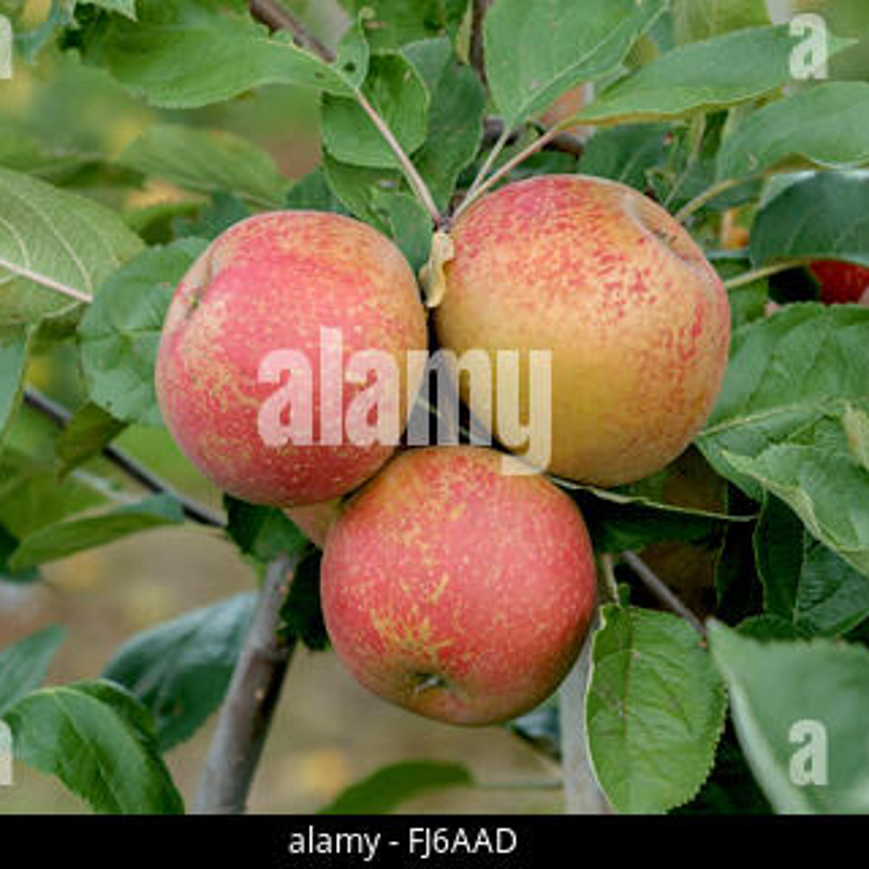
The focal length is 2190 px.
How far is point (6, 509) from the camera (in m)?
0.829
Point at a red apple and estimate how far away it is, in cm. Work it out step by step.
Location: (460, 585)
Edges: (373, 482), (547, 696)
Apparent span = √((547 − 373)² + (696 − 482)²) = 276 px
Actual span ≈ 6.8 cm
Depth = focal length × actual span / apparent span = 2190 × 6.8 / 276 = 54.0 cm
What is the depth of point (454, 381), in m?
0.547
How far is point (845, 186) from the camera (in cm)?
61.6
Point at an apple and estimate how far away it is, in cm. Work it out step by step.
Location: (590, 319)
Edges: (495, 191), (685, 446)
Apparent span = √((685 − 495)² + (446 − 191)²) = 318 px
Actual span ≈ 7.7 cm
Depth = focal length × actual span / apparent span = 2190 × 7.7 / 318 = 53.0 cm
